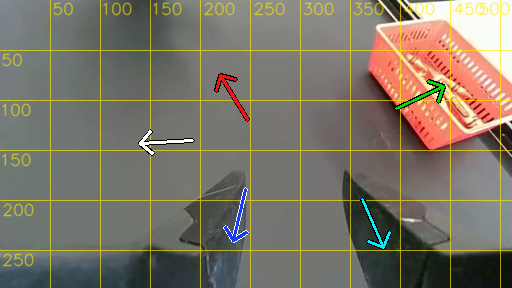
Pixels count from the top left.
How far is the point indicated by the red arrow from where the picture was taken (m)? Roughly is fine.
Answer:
Estimated at 0.34 m.
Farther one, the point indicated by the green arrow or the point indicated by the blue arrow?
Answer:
That's the point indicated by the green arrow.
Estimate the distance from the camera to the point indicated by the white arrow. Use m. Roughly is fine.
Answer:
Depth: 0.28 m.
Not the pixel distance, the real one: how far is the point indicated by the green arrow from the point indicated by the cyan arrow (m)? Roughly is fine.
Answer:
Approximately 0.35 m.
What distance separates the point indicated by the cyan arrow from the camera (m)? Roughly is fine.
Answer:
0.07 m from the camera.
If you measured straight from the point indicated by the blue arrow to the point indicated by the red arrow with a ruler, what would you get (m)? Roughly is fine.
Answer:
That's roughly 0.28 m.
